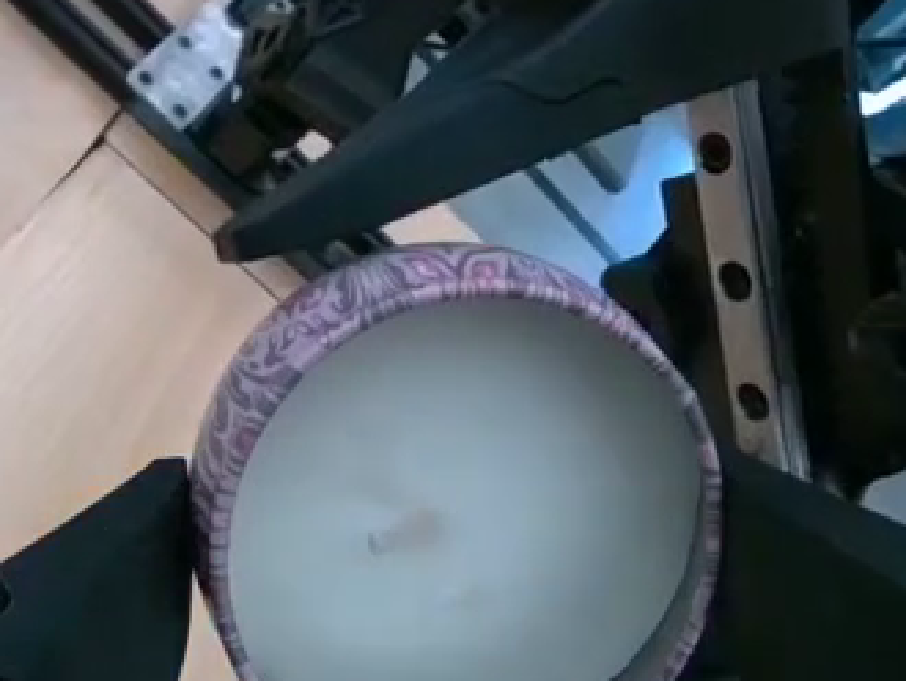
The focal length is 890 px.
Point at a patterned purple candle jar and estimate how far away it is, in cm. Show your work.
Position in the image: (457, 520)
Endpoints: (211, 602), (709, 436)
Size in the image = sqrt((709 - 211)^2 + (602 - 436)^2) = 525 px
Physical size ≈ 5.6 cm
Depth = focal length * physical size / size in the image = 890 * 5.6 / 525 = 9.5 cm
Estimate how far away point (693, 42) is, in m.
0.11
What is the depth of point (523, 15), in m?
0.14
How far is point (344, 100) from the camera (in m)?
0.53
